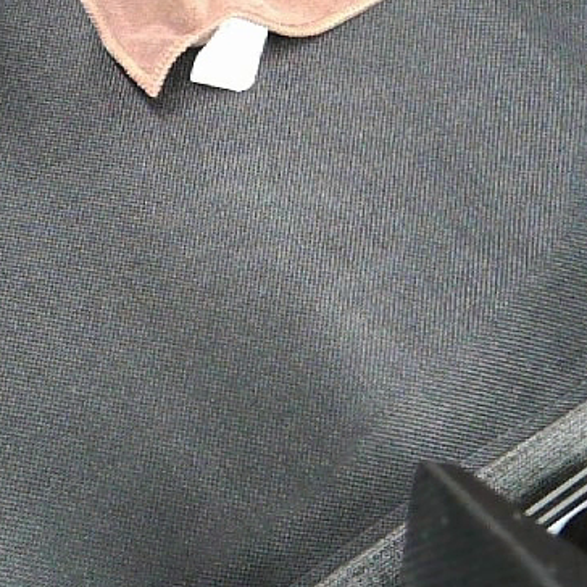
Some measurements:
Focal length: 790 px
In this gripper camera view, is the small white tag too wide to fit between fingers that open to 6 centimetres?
No.
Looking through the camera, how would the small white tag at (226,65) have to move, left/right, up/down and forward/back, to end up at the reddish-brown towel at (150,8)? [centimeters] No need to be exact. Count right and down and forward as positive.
-3, -3, 2
